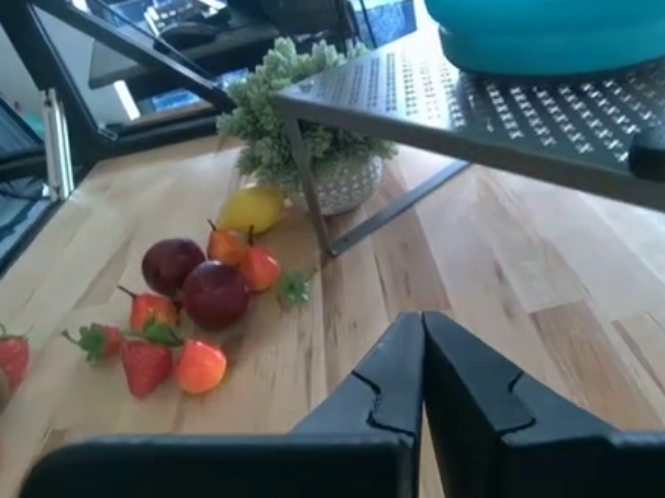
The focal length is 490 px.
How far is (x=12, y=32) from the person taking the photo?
628mm

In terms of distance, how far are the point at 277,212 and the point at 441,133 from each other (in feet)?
0.822

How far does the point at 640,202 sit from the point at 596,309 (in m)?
0.148

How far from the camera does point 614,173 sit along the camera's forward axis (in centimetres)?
16.8

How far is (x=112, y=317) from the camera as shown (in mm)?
406

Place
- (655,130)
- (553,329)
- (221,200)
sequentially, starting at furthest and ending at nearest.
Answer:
(221,200)
(553,329)
(655,130)

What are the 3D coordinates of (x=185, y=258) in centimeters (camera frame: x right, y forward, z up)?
(-11.3, 39.2, -0.7)

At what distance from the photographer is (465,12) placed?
0.228m

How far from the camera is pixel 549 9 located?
0.202 metres

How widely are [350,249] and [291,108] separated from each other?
13.1cm

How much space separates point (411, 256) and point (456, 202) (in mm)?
82

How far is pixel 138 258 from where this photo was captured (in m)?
0.475

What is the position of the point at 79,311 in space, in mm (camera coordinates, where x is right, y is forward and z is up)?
(-208, 426, -51)

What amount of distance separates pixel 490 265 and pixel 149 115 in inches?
25.20

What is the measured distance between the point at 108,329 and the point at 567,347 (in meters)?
0.312

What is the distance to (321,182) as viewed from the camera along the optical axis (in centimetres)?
39.7

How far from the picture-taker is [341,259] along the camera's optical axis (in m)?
0.399

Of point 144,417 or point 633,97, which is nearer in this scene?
point 633,97

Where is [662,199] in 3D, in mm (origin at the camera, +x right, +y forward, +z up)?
(114, 158, 17)

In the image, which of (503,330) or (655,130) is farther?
(503,330)

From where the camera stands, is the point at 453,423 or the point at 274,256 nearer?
the point at 453,423

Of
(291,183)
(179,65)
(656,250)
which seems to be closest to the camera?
(656,250)

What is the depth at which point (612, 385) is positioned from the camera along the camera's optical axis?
24.7 cm
